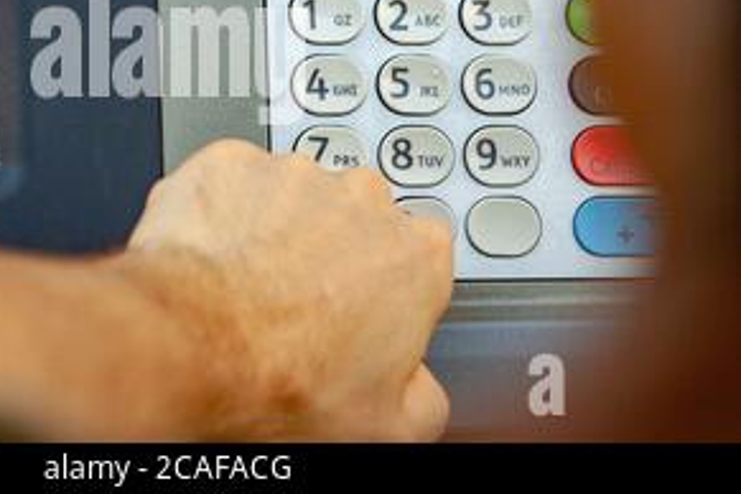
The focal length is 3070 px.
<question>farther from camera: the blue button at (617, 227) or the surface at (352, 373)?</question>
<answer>The blue button at (617, 227).</answer>
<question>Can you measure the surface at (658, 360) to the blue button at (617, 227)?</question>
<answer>Approximately 197mm.</answer>
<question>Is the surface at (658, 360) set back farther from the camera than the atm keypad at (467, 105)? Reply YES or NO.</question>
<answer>NO.</answer>
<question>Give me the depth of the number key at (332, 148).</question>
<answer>Approximately 768mm.</answer>
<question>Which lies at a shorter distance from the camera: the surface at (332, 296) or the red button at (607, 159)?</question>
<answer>The surface at (332, 296).</answer>
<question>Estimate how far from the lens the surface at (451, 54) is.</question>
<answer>Approximately 775mm.</answer>
